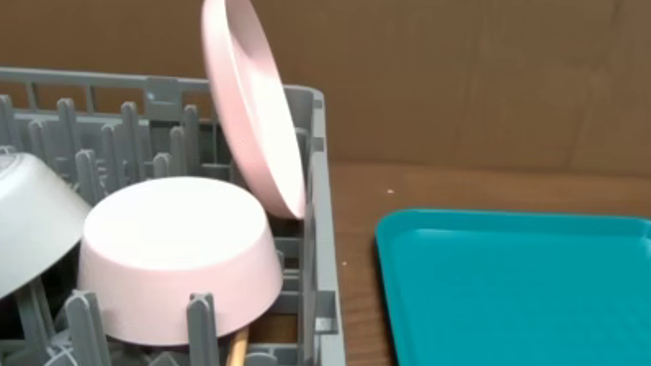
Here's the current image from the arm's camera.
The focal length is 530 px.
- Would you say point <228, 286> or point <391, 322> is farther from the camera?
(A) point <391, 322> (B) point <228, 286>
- A
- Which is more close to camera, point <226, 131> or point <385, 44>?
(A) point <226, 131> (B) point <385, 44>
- A
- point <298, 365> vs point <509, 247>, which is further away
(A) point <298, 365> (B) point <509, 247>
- B
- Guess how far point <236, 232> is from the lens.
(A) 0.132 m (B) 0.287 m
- B
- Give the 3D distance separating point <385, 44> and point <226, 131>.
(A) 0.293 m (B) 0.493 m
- A
